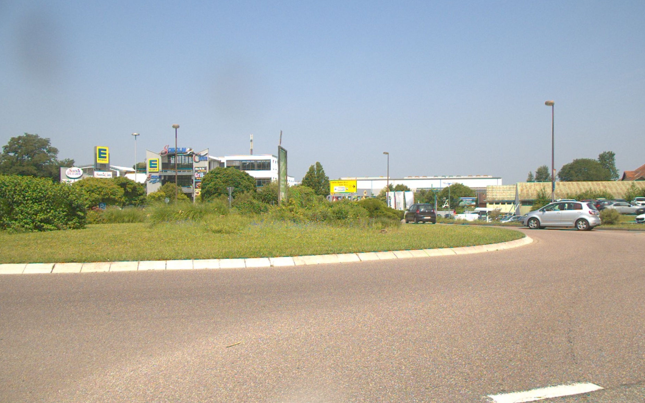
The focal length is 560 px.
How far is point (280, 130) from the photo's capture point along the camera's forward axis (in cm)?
2381

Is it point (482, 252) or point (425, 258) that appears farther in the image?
point (482, 252)

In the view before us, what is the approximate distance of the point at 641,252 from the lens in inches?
609

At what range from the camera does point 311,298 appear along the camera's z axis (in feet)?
26.2

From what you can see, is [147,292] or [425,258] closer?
[147,292]

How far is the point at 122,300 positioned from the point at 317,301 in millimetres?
2869

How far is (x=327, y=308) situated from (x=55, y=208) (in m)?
14.2

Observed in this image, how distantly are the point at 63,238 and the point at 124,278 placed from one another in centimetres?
633

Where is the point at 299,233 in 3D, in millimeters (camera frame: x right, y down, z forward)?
(-672, 907, 16700)

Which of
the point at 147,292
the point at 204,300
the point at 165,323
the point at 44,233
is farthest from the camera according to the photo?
the point at 44,233

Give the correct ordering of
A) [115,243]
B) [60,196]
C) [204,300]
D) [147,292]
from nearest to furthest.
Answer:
[204,300], [147,292], [115,243], [60,196]

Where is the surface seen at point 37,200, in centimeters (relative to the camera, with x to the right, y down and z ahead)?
(-910, -3, 1799)

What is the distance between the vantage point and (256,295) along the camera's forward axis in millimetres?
8118

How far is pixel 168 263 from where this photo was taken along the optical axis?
10901 millimetres

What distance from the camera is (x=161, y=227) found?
58.5ft

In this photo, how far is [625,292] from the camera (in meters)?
8.83

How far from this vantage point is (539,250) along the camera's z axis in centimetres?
1520

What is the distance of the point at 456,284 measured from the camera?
9.23 meters

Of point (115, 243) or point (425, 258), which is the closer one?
point (425, 258)

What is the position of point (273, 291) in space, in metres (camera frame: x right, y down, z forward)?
(-0.74, 1.29, 8.37)

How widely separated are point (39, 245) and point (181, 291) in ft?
24.5

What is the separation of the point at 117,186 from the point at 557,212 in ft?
134

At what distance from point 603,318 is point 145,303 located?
5.94 m
